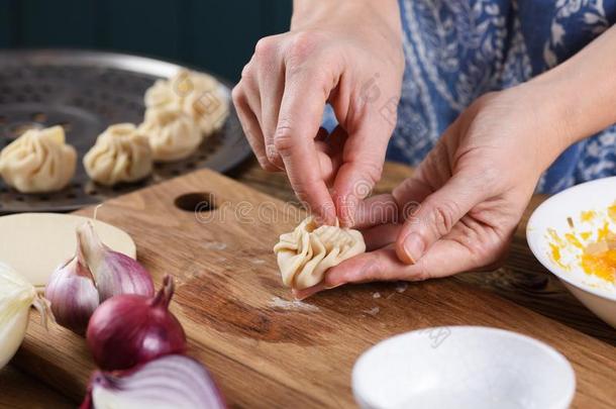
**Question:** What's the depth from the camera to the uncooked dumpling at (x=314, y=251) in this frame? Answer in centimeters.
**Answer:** 76.2 centimeters

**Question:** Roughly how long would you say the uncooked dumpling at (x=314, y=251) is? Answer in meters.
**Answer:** 0.050 meters

